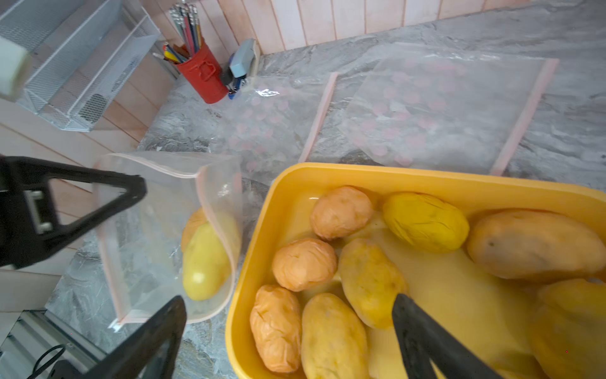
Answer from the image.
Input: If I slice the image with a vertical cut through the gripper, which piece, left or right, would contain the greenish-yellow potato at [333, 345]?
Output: right
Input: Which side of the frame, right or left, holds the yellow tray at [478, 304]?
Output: right
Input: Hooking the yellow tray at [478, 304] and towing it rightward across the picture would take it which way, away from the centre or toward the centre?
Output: away from the centre
